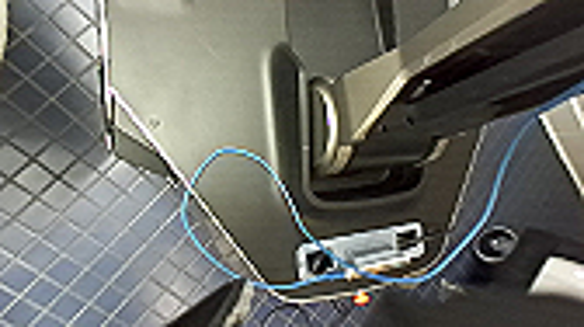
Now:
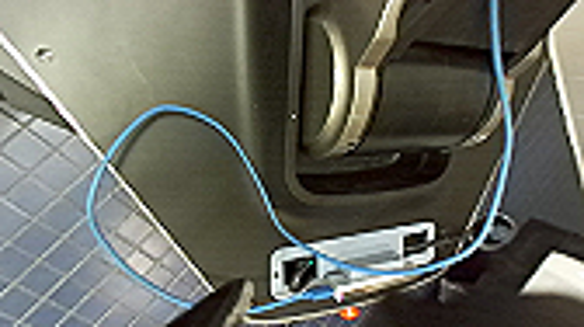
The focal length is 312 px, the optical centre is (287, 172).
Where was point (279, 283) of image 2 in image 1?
[304, 269]
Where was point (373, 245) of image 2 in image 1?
[373, 241]
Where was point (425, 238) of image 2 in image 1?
[415, 235]
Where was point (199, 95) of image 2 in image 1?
[244, 139]
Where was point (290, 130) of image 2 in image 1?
[304, 158]
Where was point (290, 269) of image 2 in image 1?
[310, 260]
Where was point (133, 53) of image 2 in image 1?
[204, 117]
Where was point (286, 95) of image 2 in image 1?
[299, 135]
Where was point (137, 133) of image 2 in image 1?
[207, 166]
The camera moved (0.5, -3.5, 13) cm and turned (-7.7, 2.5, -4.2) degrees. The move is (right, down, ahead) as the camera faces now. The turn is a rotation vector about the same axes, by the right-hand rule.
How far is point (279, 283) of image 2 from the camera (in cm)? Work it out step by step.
Match in image 1: (304, 269)
Lens distortion: small
Corrected for the turn = (304, 269) rotated by (7.7, -2.5, 4.2) degrees = (285, 225)
Disparity in y = 225 - 283 = -58 px
Pixels from centre = 225 - 172 = 53 px
Depth = (focal length · move down - pixels from centre · move ahead) / disparity = (312 · (-3.5) - 53 · 13) / (-58) = (-1092 - 689) / (-58) = -1781 / (-58) = 30.7 cm
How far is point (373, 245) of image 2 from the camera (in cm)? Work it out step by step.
Match in image 1: (373, 241)
Lens distortion: small
Corrected for the turn = (373, 241) rotated by (7.7, -2.5, 4.2) degrees = (353, 203)
Disparity in y = 203 - 245 = -42 px
Pixels from centre = 203 - 172 = 31 px
Depth = (focal length · move down - pixels from centre · move ahead) / disparity = (312 · (-3.5) - 31 · 13) / (-42) = (-1092 - 403) / (-42) = -1495 / (-42) = 35.6 cm
